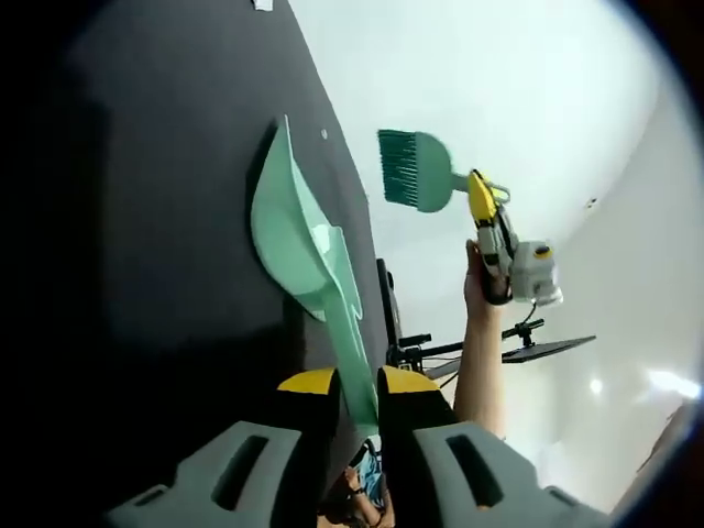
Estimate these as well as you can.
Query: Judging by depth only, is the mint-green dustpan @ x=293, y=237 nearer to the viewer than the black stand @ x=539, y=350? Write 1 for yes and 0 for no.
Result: 1
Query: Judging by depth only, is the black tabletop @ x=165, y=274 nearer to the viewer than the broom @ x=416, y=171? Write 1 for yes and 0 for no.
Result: 1
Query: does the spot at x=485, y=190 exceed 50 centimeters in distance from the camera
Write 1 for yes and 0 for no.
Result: 0
